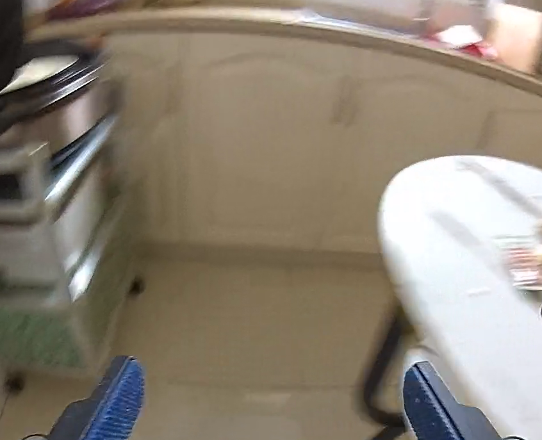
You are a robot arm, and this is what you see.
- Report the depth value at pixel x=313, y=288.
- 1.307 m
- Based on this photo, what's the distance between pixel x=302, y=241 and pixel x=194, y=150?
- 0.464 m
- Is distance camera to pixel x=503, y=195 smaller than 0.72 m?
- Yep
- how far behind pixel x=435, y=221, depth-wise, is pixel x=106, y=314?
- 0.589 m
- the depth at pixel x=194, y=150?
- 1.128 m
